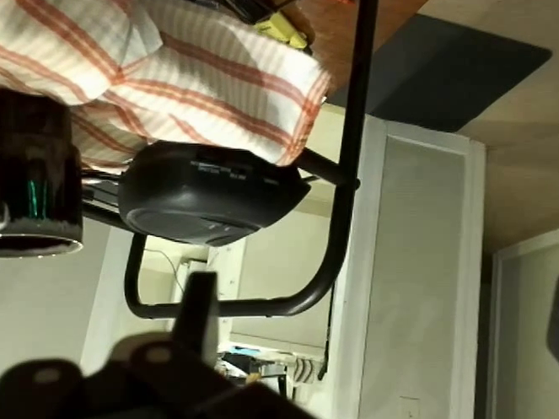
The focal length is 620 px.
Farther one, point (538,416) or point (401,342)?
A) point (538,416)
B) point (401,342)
A

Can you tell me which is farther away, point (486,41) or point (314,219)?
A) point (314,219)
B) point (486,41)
A

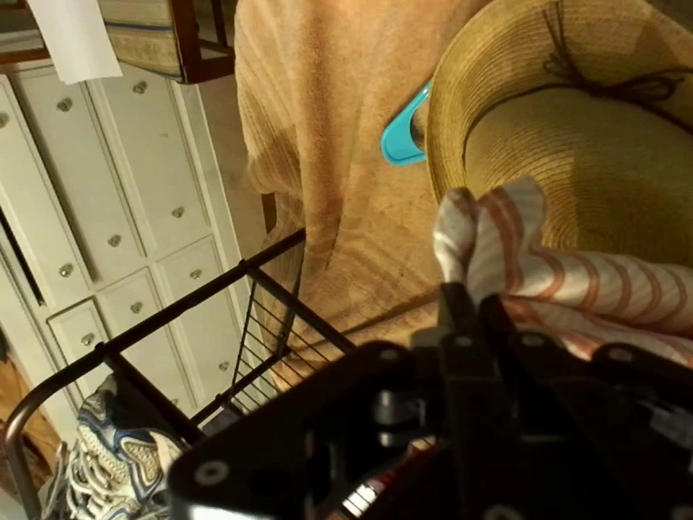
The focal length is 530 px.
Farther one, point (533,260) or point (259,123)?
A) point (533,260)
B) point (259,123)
B

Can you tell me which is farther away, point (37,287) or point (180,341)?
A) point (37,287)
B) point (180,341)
B

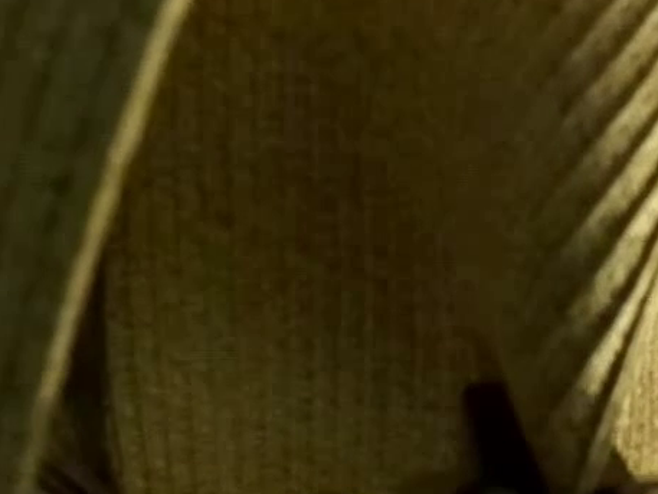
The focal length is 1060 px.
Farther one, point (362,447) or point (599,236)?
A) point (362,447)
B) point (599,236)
A

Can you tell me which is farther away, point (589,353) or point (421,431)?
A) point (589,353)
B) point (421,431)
B

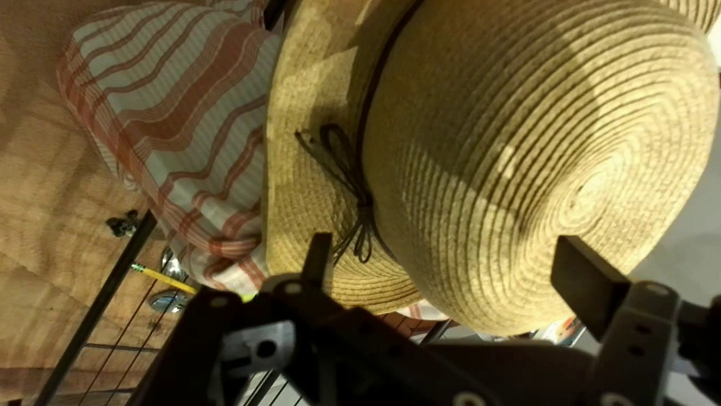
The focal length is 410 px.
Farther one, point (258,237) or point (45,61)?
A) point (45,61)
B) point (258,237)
A

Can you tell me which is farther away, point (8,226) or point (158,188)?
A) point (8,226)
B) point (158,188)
A

